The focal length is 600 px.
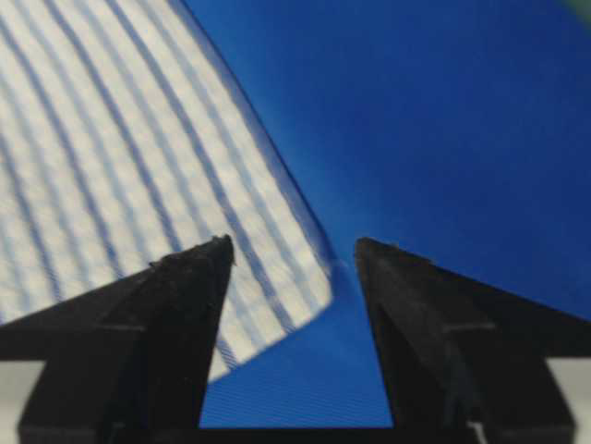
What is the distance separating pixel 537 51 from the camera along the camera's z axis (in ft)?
0.978

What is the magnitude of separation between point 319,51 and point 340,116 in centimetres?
4.0

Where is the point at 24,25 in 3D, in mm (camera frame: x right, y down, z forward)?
(-144, -110, 322)

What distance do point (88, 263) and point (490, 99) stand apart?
204mm

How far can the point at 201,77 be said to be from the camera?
0.303 meters

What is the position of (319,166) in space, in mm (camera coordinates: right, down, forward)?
(13, -30, 281)

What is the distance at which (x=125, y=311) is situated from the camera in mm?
93

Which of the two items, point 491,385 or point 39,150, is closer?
point 491,385

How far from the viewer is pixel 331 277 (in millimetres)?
263

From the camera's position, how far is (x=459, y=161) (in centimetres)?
27.8

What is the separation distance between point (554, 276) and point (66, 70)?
0.841 ft

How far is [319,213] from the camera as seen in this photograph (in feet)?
0.898

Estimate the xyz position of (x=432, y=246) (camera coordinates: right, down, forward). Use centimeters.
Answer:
(6.2, 0.7, 26.5)

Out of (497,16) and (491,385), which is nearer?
(491,385)

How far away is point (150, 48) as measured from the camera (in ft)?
1.021

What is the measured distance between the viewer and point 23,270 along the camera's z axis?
0.891 feet

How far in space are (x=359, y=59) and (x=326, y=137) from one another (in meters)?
0.047

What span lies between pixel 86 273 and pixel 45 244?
25 mm

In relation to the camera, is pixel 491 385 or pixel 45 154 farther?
pixel 45 154

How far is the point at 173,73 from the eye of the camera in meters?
0.305

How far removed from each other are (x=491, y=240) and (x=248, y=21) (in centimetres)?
16.6
